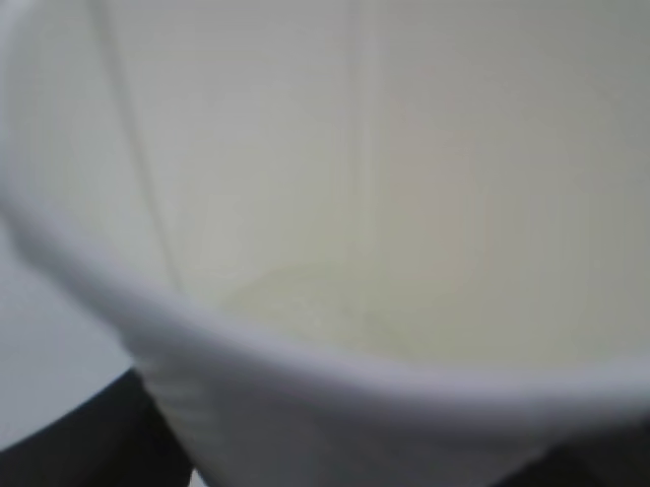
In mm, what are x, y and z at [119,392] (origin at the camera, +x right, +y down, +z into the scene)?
(-35, 28, 85)

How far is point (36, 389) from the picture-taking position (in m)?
0.247

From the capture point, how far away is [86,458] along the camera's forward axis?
0.220 ft

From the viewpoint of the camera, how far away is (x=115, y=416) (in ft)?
0.260

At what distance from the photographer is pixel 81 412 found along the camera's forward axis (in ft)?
0.261

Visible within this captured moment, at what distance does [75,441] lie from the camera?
72 millimetres

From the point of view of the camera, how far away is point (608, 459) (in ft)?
0.217

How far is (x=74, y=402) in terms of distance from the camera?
24.3cm

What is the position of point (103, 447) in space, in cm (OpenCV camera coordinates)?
(-3.1, 3.1, 7.0)

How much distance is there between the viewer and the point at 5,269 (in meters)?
0.306

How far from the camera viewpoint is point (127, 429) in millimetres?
75
